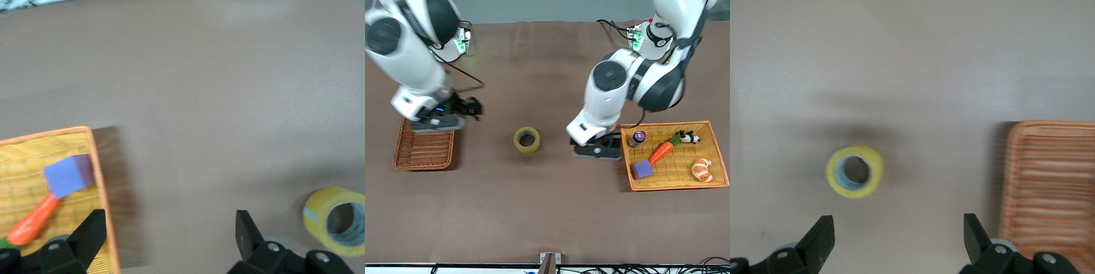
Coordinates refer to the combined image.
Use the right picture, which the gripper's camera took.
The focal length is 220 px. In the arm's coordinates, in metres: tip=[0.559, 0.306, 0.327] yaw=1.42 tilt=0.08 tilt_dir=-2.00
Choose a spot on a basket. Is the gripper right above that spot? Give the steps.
Basket: at (1048, 188)
Where the gripper would land: (918, 151)
Gap right in the image ≈ 0.283 m
Gap up in the image ≈ -0.082 m
Image right, in the arm's axes = (cos(yaw), sin(yaw)) = (cos(1.42), sin(1.42)) = (0.150, 0.989)
Image up, in the arm's axes = (-sin(yaw), cos(yaw)) = (-0.989, 0.150)
Move = gap right × image right + gap up × image up = 0.283 × (0.150, 0.989) + (-0.082) × (-0.989, 0.150) = (0.124, 0.268) m
Goal = tip + move = (0.559, 0.306) + (0.124, 0.268) = (0.683, 0.574) m
Length of the move = √(0.124² + 0.268²) = 0.295 m
Lined up (within 0.02 m)? 0.295 ≥ 0.02, so no
